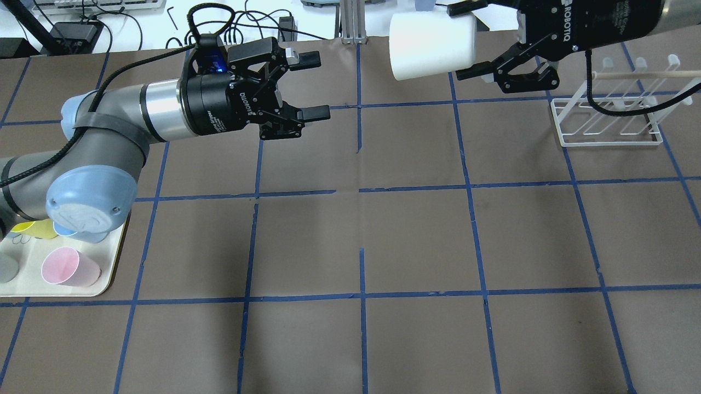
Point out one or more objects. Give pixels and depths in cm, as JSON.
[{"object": "pink plastic cup", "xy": [63, 265], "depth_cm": 80.7}, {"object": "aluminium frame post", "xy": [353, 12], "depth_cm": 97.3}, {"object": "grey plastic cup", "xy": [9, 268], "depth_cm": 82.9}]
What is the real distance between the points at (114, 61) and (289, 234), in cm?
75.8
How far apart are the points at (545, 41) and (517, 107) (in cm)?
61.3
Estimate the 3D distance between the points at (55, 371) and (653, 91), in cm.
143.1
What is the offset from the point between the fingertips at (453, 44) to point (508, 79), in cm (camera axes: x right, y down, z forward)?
6.3, 3.5, 0.8
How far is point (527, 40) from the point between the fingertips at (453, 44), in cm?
7.4
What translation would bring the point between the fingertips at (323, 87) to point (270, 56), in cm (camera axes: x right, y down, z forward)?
-5.5, -1.5, -6.7
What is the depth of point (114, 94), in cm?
46.3
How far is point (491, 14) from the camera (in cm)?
120.0
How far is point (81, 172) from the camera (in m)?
0.390
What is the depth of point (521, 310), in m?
0.755
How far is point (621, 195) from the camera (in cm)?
84.3
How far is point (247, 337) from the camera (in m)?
0.766
